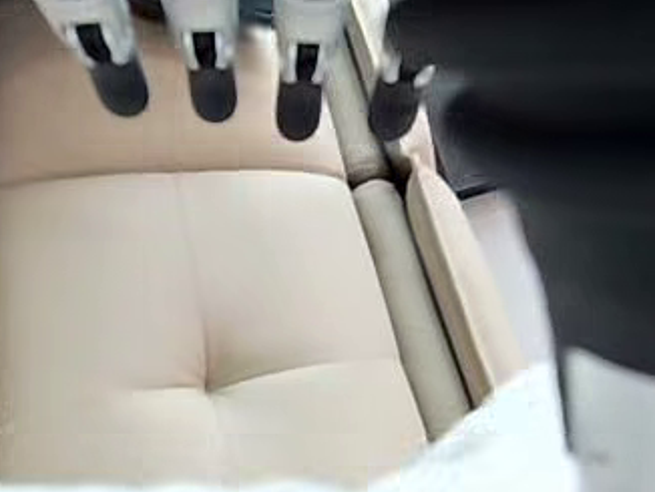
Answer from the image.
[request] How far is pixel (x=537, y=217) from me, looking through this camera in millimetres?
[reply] Roughly 69 millimetres
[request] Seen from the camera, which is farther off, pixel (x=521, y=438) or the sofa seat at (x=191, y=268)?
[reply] The sofa seat at (x=191, y=268)
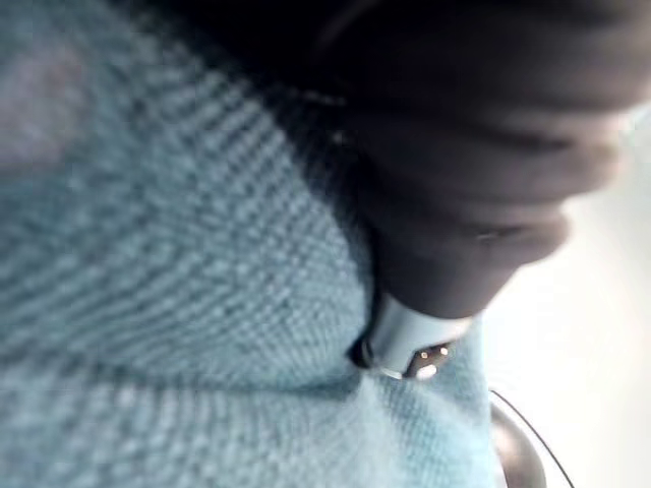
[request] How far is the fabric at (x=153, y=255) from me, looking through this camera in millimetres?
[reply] Roughly 44 millimetres
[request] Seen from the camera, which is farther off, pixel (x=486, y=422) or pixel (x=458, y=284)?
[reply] Pixel (x=486, y=422)
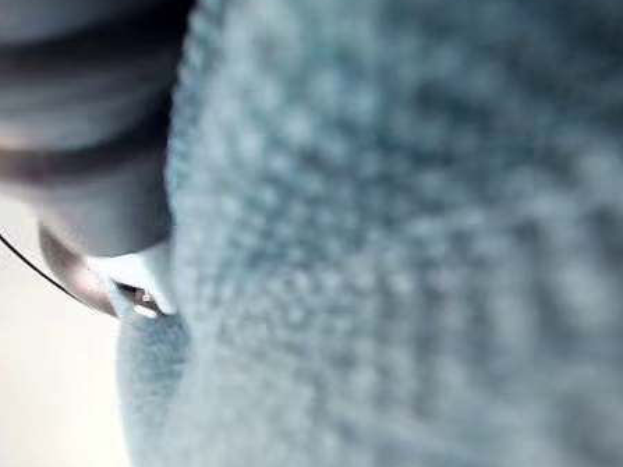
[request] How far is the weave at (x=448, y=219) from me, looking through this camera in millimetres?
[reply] Roughly 68 millimetres
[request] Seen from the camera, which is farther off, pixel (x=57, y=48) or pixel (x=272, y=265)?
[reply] Pixel (x=272, y=265)
